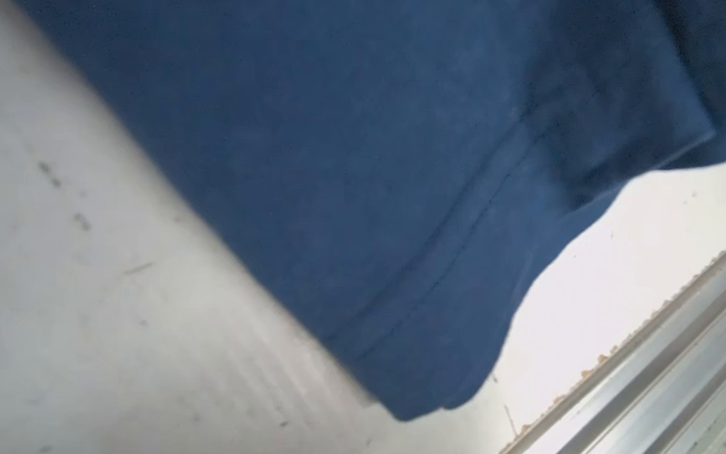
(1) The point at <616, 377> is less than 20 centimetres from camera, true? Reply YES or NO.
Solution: YES
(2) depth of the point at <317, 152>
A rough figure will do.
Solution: Roughly 8 centimetres from the viewpoint.
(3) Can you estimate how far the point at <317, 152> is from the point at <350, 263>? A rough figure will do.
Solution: 2 centimetres
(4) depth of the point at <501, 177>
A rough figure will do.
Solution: The point at <501, 177> sits about 9 centimetres away.
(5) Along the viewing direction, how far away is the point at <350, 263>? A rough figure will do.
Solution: The depth is 8 centimetres.
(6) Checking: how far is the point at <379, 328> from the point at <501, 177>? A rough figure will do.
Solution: Around 4 centimetres.
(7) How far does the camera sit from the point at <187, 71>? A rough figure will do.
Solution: Close to 7 centimetres.
